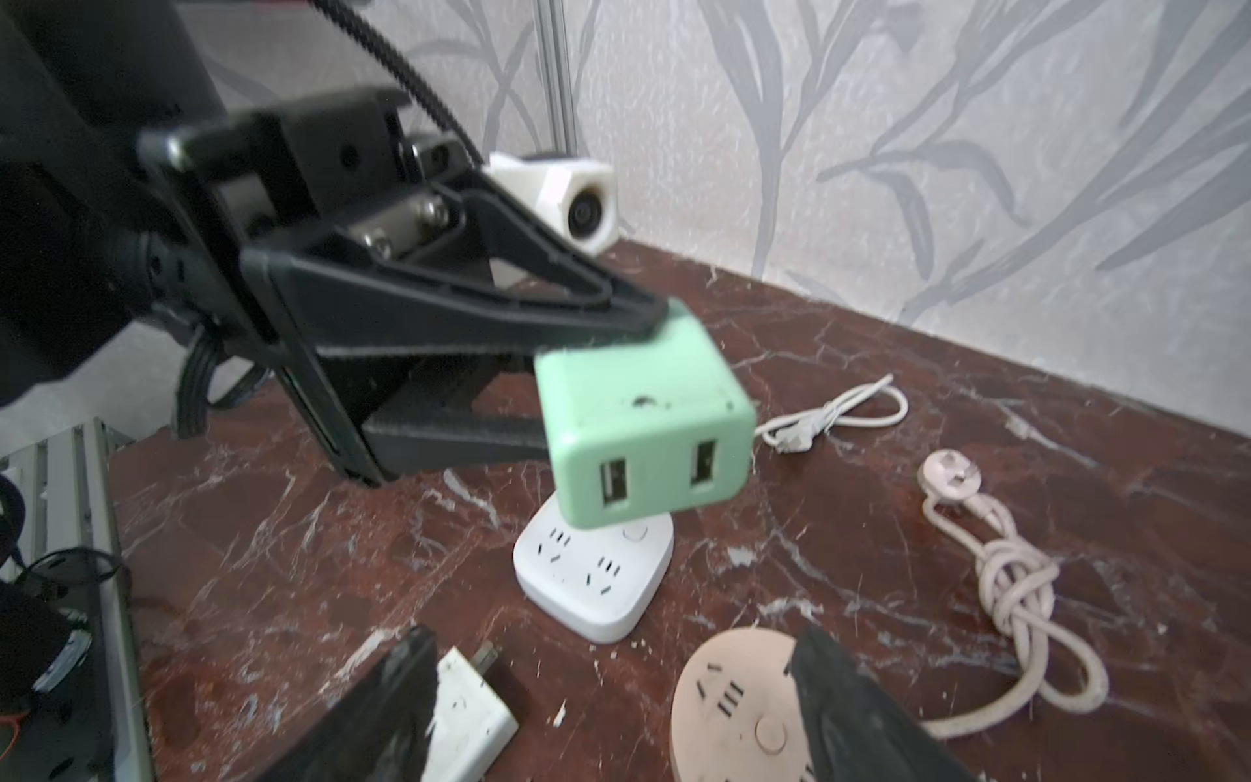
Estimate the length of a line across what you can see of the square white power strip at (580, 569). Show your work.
Physical span ≈ 10.1 cm
Edges: (513, 557), (659, 583)
Apparent span = √((659 − 513)² + (583 − 557)²) = 148 px
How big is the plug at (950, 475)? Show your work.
Physical span ≈ 3.9 cm
Edges: (937, 499), (963, 455)
Apparent span = √((963 − 937)² + (499 − 455)²) = 51 px
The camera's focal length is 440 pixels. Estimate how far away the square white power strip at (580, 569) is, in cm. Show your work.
Depth = focal length × physical span ÷ apparent span = 440 × 10.1 ÷ 148 = 30.0 cm
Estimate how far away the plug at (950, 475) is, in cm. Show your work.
Depth = focal length × physical span ÷ apparent span = 440 × 3.9 ÷ 51 = 33.6 cm
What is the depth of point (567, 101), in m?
0.754
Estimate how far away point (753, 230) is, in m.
0.642
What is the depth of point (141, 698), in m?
0.288
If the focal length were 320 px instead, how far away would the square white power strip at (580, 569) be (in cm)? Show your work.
Depth = focal length × physical span ÷ apparent span = 320 × 10.1 ÷ 148 = 21.8 cm
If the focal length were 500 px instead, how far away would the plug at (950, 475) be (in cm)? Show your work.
Depth = focal length × physical span ÷ apparent span = 500 × 3.9 ÷ 51 = 38.2 cm
